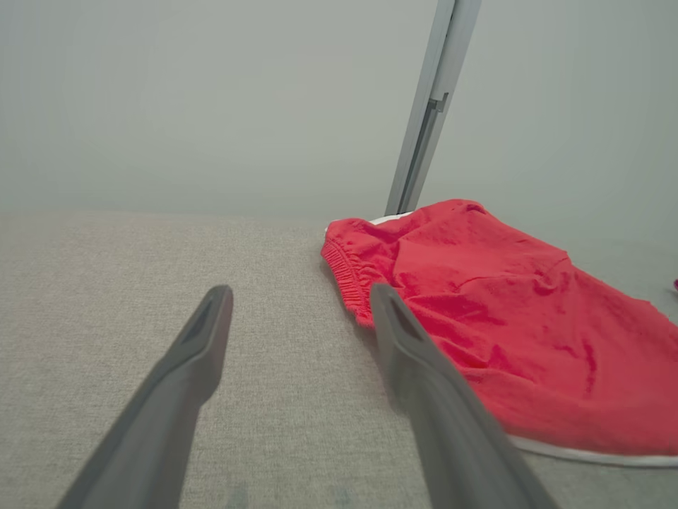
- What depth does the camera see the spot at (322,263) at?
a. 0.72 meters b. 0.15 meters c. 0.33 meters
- c.
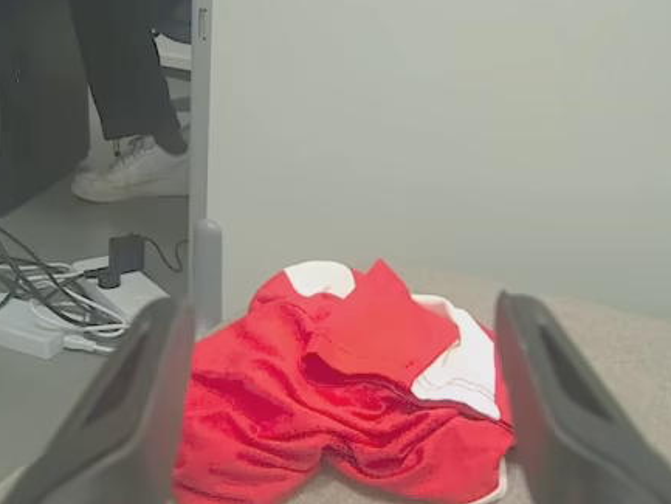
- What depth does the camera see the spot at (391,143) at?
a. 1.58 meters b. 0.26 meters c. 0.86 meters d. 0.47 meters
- c.
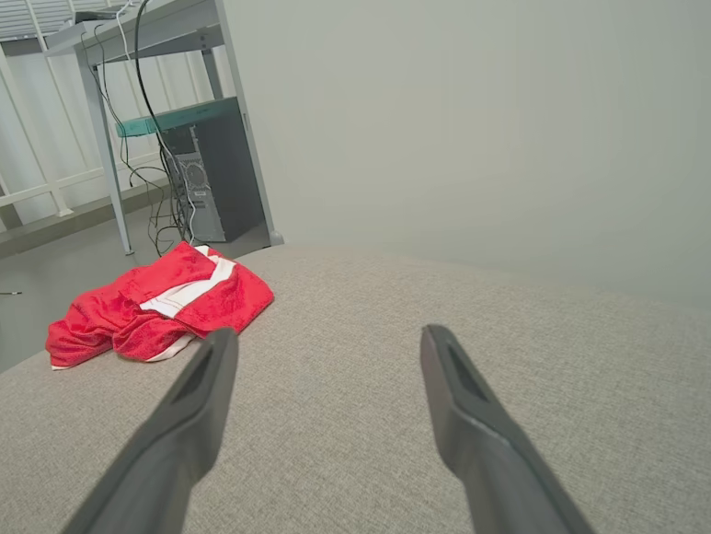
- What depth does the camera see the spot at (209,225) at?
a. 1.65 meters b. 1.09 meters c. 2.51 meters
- a.
